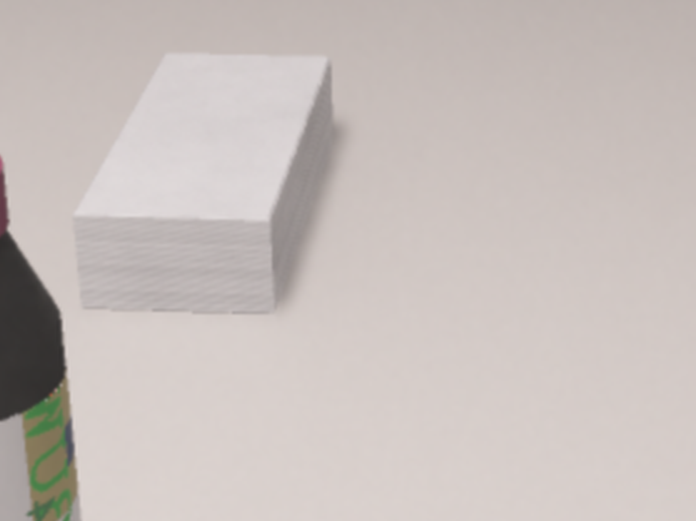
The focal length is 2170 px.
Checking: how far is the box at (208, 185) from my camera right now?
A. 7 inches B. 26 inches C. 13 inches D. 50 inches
B. 26 inches
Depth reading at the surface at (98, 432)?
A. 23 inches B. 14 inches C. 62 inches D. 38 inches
A. 23 inches
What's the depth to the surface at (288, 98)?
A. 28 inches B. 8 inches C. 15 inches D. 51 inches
A. 28 inches
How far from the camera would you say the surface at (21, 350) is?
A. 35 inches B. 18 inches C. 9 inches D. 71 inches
B. 18 inches
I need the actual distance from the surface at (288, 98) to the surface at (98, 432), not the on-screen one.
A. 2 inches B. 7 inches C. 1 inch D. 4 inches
B. 7 inches
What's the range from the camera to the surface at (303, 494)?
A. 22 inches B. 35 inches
A. 22 inches
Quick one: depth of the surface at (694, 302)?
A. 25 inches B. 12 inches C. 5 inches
A. 25 inches
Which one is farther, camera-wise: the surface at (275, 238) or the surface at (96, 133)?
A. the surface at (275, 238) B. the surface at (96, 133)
B. the surface at (96, 133)
